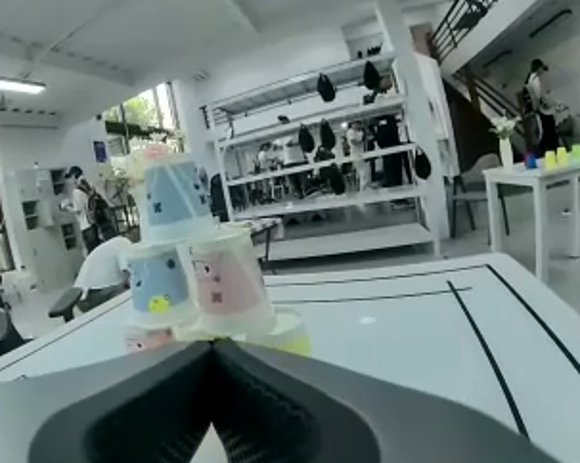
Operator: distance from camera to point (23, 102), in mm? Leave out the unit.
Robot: 2857
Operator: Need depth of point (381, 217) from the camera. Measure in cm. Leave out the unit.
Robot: 378.7
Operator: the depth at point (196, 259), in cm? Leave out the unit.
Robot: 24.5
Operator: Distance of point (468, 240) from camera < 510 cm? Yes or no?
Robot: Yes.
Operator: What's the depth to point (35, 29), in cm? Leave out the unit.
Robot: 164.4
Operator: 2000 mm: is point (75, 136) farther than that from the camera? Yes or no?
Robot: Yes.
